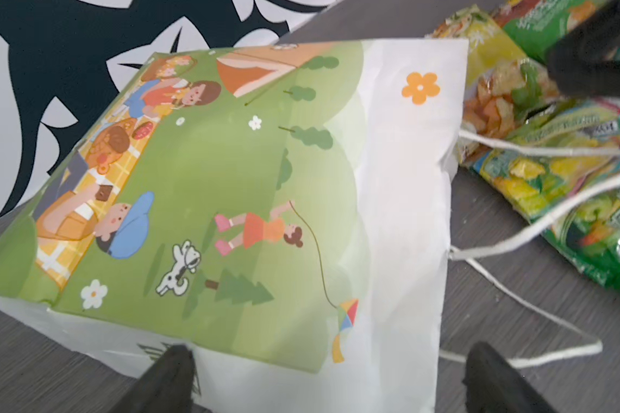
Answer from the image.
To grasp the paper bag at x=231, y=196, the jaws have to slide left.
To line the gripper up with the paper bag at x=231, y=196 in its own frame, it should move 5 cm to the left and 3 cm down.
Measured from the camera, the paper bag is 21 cm away.
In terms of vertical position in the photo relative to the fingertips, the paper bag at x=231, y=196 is further up.
